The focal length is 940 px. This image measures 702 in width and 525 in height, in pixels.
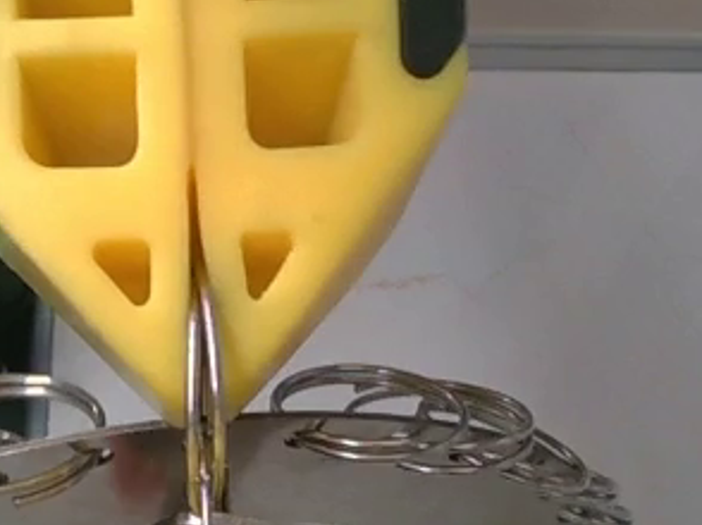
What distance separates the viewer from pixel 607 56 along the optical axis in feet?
2.586

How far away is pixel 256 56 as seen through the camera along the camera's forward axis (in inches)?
3.32

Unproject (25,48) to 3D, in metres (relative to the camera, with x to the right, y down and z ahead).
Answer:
(-0.028, -0.019, 0.078)

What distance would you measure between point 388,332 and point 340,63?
465mm

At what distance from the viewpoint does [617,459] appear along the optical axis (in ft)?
1.708

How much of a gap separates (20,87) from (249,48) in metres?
0.021

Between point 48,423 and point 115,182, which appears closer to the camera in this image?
point 115,182

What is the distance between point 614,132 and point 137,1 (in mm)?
651

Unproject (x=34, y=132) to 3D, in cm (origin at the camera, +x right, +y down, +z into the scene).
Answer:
(-2.9, -1.2, 8.3)

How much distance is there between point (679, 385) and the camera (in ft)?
1.833

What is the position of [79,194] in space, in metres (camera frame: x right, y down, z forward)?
(-0.024, -0.006, 0.080)

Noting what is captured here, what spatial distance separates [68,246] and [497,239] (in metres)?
0.542

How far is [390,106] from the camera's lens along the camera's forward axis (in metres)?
0.084

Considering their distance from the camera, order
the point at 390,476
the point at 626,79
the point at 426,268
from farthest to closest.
the point at 626,79, the point at 426,268, the point at 390,476

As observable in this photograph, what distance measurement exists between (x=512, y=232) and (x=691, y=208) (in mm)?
129

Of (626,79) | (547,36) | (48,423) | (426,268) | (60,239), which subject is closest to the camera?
(60,239)

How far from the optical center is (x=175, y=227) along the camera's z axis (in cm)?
8.1

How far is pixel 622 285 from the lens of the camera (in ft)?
1.969

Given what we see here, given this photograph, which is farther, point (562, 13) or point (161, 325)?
point (562, 13)

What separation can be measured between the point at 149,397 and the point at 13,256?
1.8 cm

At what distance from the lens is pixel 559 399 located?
53.9cm

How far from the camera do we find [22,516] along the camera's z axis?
10.3cm

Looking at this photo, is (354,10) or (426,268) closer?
(354,10)
